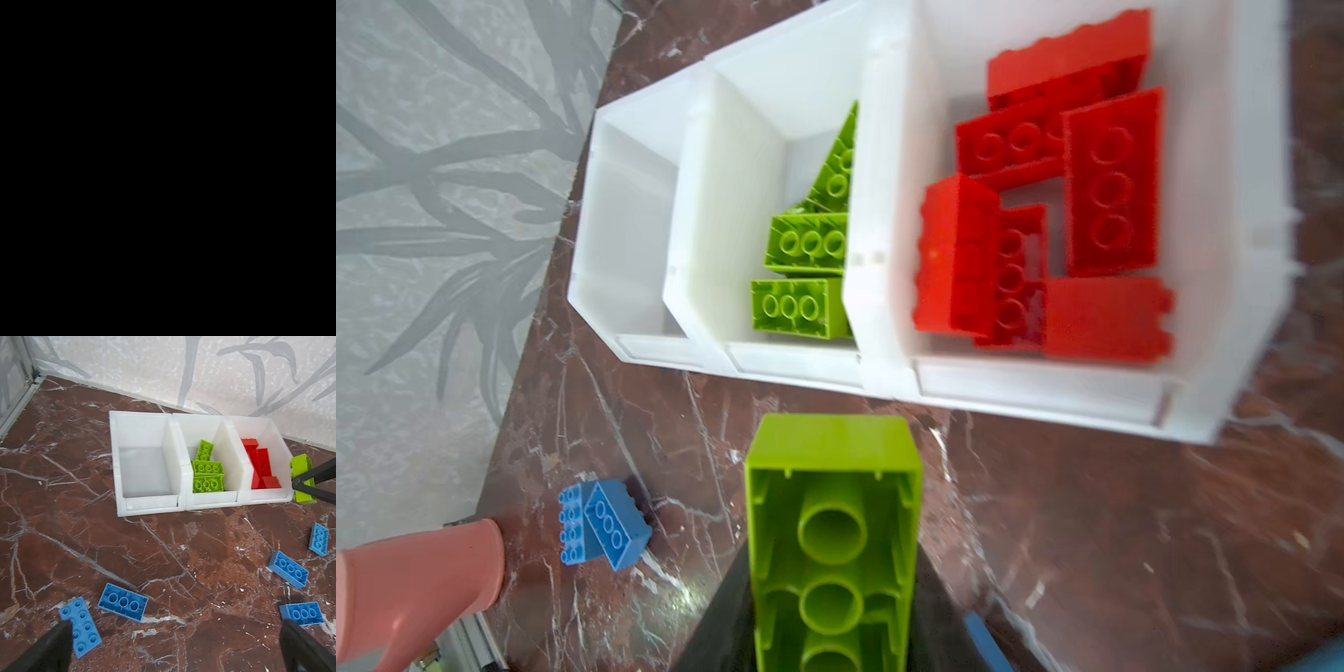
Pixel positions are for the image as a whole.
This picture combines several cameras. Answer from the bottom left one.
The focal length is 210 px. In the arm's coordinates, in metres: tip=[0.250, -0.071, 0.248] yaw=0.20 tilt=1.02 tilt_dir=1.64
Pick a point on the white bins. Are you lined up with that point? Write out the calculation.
White bins: at (153, 504)
Going straight down, the gripper lands at: (135, 645)
Gap right in the picture ≈ 0.009 m
Gap up in the picture ≈ 0.196 m
Picture right, in the arm's axes = (cos(yaw), sin(yaw)) = (cos(0.20), sin(0.20)) = (0.980, 0.199)
Picture up, in the arm's axes = (-sin(yaw), cos(yaw)) = (-0.199, 0.980)
Move = gap right × picture right + gap up × picture up = 0.009 × (0.980, 0.199) + 0.196 × (-0.199, 0.980) = (-0.030, 0.194) m
New position = tip + move = (0.250, -0.071) + (-0.030, 0.194) = (0.220, 0.123) m
Length of the move = √((-0.030)² + 0.194²) = 0.196 m
Lined up (within 0.02 m)? 0.196 ≥ 0.02, so no
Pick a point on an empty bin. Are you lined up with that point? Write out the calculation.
Empty bin: at (146, 467)
Going straight down, the gripper lands at: (135, 645)
Gap right in the picture ≈ -0.005 m (measured in the arm's xy plane; from this camera angle, the point appears right of the landing spot)
Gap up in the picture ≈ 0.302 m
Picture right, in the arm's axes = (cos(yaw), sin(yaw)) = (cos(0.20), sin(0.20)) = (0.980, 0.199)
Picture up, in the arm's axes = (-sin(yaw), cos(yaw)) = (-0.199, 0.980)
Move = gap right × picture right + gap up × picture up = -0.005 × (0.980, 0.199) + 0.302 × (-0.199, 0.980) = (-0.065, 0.295) m
New position = tip + move = (0.250, -0.071) + (-0.065, 0.295) = (0.185, 0.224) m
Length of the move = √((-0.065)² + 0.295²) = 0.302 m
Lined up (within 0.02 m)? 0.302 ≥ 0.02, so no
